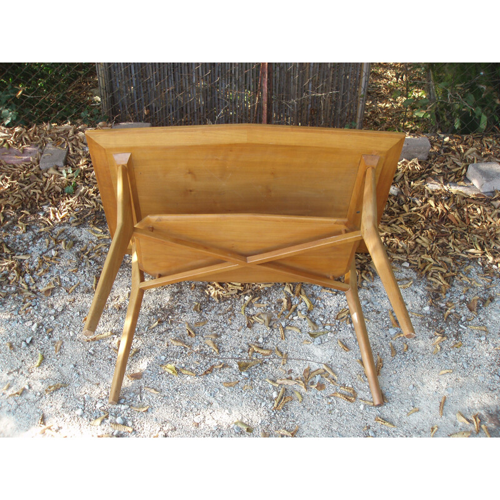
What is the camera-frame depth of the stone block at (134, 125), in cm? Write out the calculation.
Edges: (112, 125), (151, 124)
Actual size parallel to the image plane ≈ 31.4 cm
Size in pixels = √((151 − 112)² + (125 − 124)²) = 39 px
Focal length ≈ 460 px
Depth = focal length × actual size ÷ size in pixels = 460 × 31.4 ÷ 39 = 370.4 cm
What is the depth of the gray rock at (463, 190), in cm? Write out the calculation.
Edges: (444, 187), (481, 191)
Actual size parallel to the image plane ≈ 29.1 cm
Size in pixels = √((481 − 444)² + (191 − 187)²) = 37 px
Depth = focal length × actual size ÷ size in pixels = 460 × 29.1 ÷ 37 = 361.8 cm
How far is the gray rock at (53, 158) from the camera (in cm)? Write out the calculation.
Edges: (40, 156), (66, 156)
Actual size parallel to the image plane ≈ 19.9 cm
Size in pixels = 66 − 40 = 26 px
Depth = focal length × actual size ÷ size in pixels = 460 × 19.9 ÷ 26 = 352.1 cm
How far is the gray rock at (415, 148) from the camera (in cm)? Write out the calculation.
Edges: (402, 148), (430, 148)
Actual size parallel to the image plane ≈ 23.4 cm
Size in pixels = 430 − 402 = 28 px
Depth = focal length × actual size ÷ size in pixels = 460 × 23.4 ÷ 28 = 384.4 cm
